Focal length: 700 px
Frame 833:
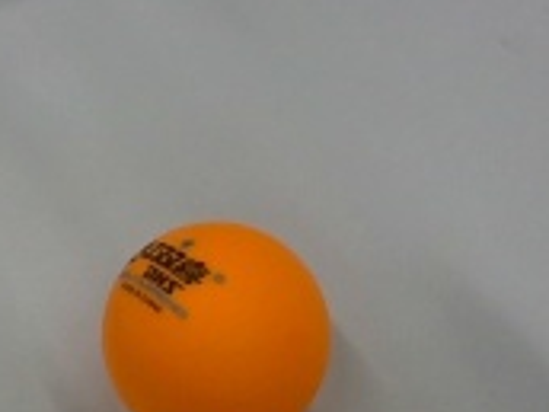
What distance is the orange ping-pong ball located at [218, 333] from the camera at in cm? 10.2 cm
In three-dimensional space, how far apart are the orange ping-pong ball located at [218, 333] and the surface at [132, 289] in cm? 1.7 cm
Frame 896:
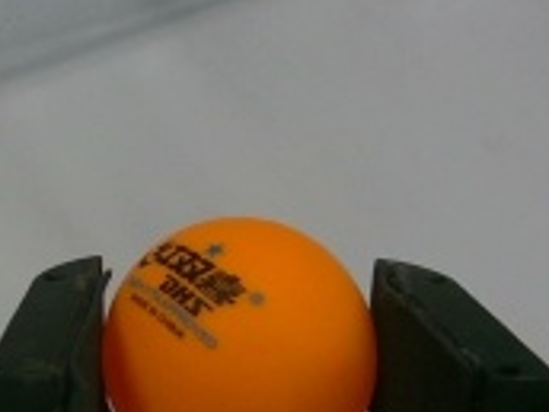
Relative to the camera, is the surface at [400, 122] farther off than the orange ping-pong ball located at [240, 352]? Yep
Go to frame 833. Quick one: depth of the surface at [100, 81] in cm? 17.5 cm
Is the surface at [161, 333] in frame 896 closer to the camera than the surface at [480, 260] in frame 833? Yep
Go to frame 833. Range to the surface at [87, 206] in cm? 15.4 cm
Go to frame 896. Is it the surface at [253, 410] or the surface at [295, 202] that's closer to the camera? The surface at [253, 410]
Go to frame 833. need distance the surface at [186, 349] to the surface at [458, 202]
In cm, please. 9.0 cm
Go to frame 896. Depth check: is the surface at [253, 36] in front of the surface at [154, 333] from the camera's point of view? Nope
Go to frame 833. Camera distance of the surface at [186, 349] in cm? 10.1 cm
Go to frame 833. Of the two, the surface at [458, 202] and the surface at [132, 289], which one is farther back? The surface at [458, 202]
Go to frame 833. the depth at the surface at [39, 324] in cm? 13.6 cm
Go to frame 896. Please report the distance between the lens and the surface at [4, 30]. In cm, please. 21.2 cm
